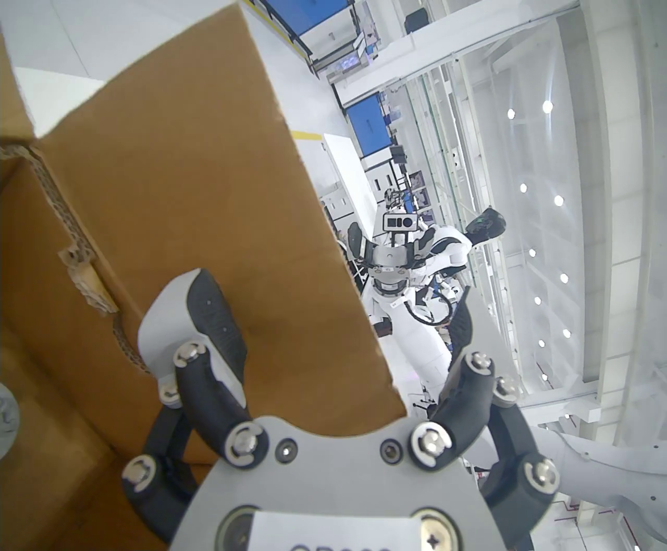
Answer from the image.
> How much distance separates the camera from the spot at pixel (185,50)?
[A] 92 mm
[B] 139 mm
[A] 92 mm
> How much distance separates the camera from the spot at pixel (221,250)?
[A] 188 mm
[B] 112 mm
[B] 112 mm
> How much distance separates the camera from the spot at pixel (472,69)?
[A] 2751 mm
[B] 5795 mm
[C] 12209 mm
[B] 5795 mm
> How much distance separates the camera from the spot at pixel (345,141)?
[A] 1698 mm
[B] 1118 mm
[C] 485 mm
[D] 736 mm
[A] 1698 mm
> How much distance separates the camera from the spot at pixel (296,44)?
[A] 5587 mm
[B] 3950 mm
[B] 3950 mm
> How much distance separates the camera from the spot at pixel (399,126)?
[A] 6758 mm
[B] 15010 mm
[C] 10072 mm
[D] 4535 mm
[A] 6758 mm
